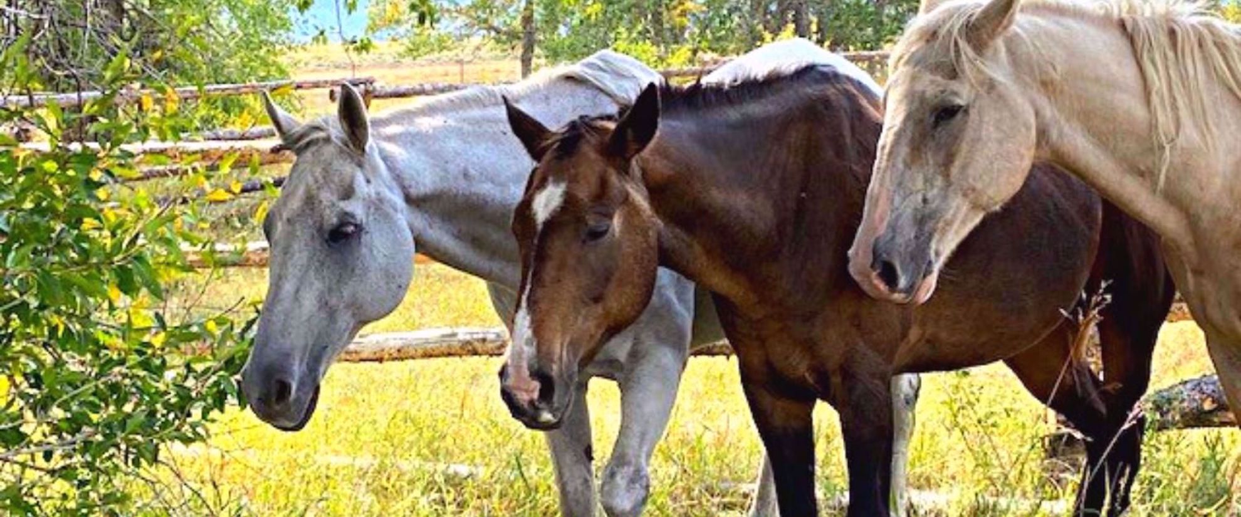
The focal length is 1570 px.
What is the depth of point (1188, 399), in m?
5.49
